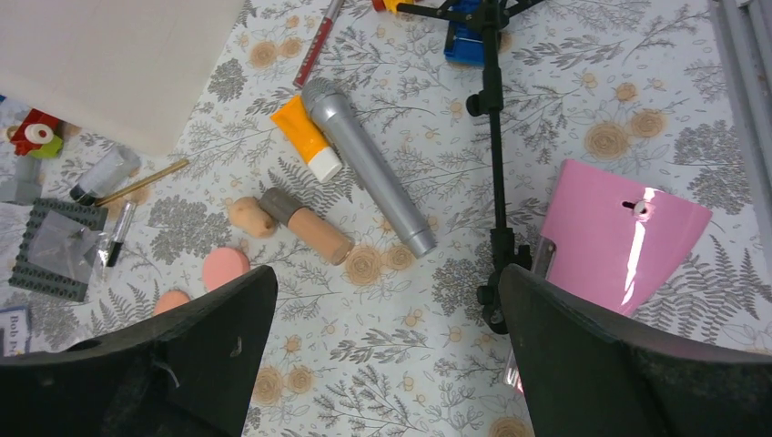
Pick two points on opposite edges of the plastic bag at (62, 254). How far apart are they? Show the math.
Real size ≈ 7.2 cm
Edge pixels: (55, 272), (76, 222)
Apparent size = √((76 − 55)² + (272 − 222)²) = 54 px
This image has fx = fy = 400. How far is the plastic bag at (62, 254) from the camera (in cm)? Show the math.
Distance from the camera = focal length × real size / apparent size = 400 × 7.2 / 54 = 53.3 cm
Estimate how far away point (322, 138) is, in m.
0.45
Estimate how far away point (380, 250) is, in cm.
43.0
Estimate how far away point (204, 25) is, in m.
0.49
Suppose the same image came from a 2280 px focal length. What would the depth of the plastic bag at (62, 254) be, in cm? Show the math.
Distance from the camera = focal length × real size / apparent size = 2280 × 7.2 / 54 = 304.0 cm
